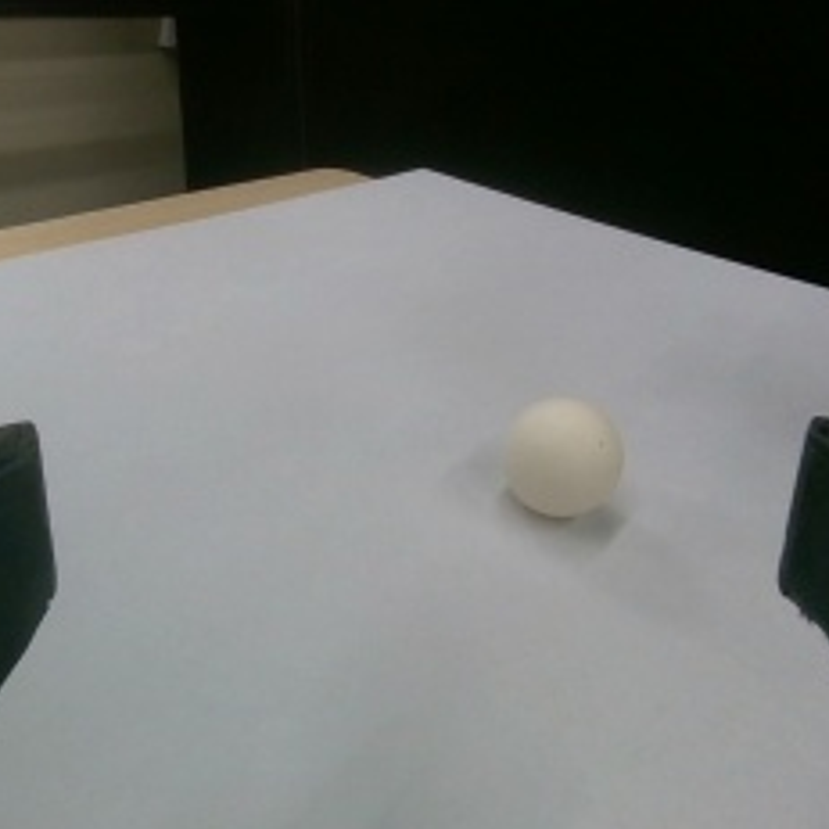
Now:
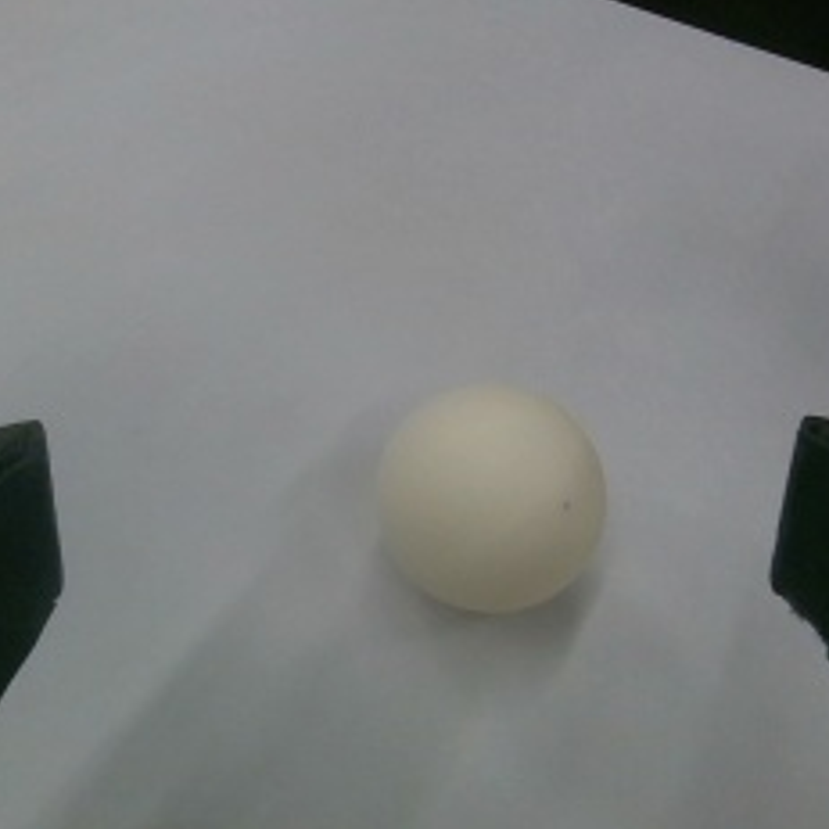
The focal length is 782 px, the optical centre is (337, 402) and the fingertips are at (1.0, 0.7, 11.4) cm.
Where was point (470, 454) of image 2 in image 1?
[549, 422]
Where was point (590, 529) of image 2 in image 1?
[616, 461]
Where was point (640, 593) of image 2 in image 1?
[654, 526]
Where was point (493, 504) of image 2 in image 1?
[561, 444]
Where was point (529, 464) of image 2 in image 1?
[580, 425]
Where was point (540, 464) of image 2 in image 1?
[586, 424]
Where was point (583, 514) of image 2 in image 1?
[611, 452]
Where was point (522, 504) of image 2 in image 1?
[575, 444]
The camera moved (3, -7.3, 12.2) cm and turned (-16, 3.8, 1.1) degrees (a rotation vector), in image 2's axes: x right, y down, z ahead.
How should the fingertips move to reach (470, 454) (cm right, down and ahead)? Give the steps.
In image 1: (549, 422)
Lens distortion: small
Corrected for the turn = (549, 422) rotated by (16, -3.8, -1.1) degrees = (498, 197)
Shift in y = 197 - 454 = -257 px
Pixels from centre = 197 - 402 = -205 px
Depth = (focal length * move down - pixels from centre * move ahead) / shift = (782 * (-7.3) - (-205) * 12.2) / (-257) = (-5708.6 - (-2501)) / (-257) = -3207.6 / (-257) = 12.5 cm
Right of the camera = (x - centre x) * depth / focal length = (470 - 337) * 12.5 / 782 = 2.1 cm
Down from the camera = (y - centre y) * depth / focal length = (454 - 402) * 12.5 / 782 = 0.8 cm
Offset = (right, down, depth) - fingertips = (2.1, 0.8, 12.5) - (1.0, 0.7, 11.4) = (1.1, 0.1, 1.1) cm
Between the fingers? maybe
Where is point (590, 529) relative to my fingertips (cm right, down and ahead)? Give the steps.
In image 1: (616, 461)
Lens distortion: small
Corrected for the turn = (616, 461) rotated by (16, -3.8, -1.1) degrees = (562, 236)
Shift in y = 236 - 529 = -293 px
Pixels from centre = 236 - 402 = -166 px
Depth = (focal length * move down - pixels from centre * move ahead) / shift = (782 * (-7.3) - (-166) * 12.2) / (-293) = (-5708.6 - (-2025.2)) / (-293) = -3683.4 / (-293) = 12.6 cm
Right of the camera = (x - centre x) * depth / focal length = (590 - 337) * 12.6 / 782 = 4.1 cm
Down from the camera = (y - centre y) * depth / focal length = (529 - 402) * 12.6 / 782 = 2.0 cm
Offset = (right, down, depth) - fingertips = (4.1, 2.0, 12.6) - (1.0, 0.7, 11.4) = (3.1, 1.3, 1.2) cm
Between the fingers? maybe
